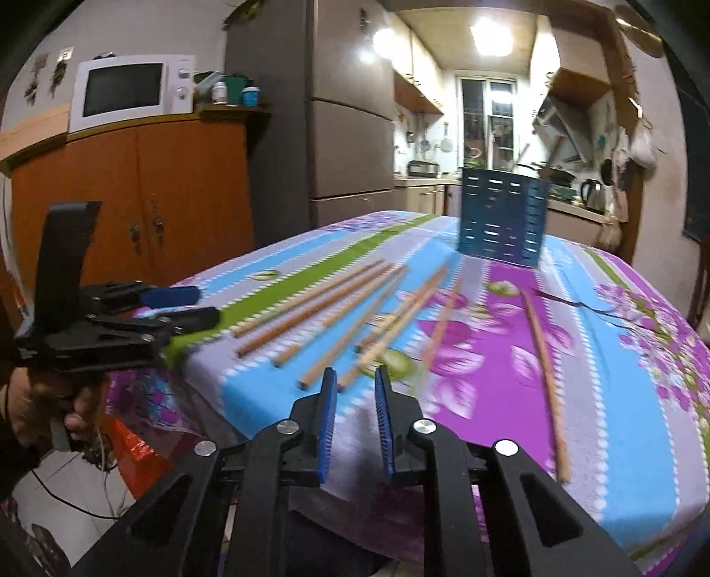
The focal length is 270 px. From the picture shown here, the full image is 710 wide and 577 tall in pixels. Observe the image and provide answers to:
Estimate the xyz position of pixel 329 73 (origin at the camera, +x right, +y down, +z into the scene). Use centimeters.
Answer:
(-8.1, -77.4, 68.0)

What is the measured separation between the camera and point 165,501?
0.04 meters

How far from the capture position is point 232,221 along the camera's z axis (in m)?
0.86

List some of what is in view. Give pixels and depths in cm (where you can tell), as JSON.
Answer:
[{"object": "tall grey fridge", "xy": [346, 116], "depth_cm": 81.4}, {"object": "microwave", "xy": [129, 90]}, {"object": "orange cabinet", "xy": [132, 199], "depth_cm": 52.7}]

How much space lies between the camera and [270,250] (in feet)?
1.46

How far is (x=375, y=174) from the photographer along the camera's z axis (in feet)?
3.47

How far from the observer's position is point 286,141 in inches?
32.07

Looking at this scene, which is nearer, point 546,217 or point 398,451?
point 398,451

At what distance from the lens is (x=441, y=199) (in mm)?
2404

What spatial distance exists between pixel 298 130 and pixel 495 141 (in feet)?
10.01

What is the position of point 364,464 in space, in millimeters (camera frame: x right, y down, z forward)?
(5, 76, 113)

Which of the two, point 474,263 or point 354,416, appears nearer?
point 354,416

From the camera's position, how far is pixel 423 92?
190.5 cm

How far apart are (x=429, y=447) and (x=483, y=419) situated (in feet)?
0.27

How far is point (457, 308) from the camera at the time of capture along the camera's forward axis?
0.810 feet

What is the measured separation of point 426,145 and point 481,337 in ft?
11.42

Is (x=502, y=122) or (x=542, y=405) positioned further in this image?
(x=502, y=122)
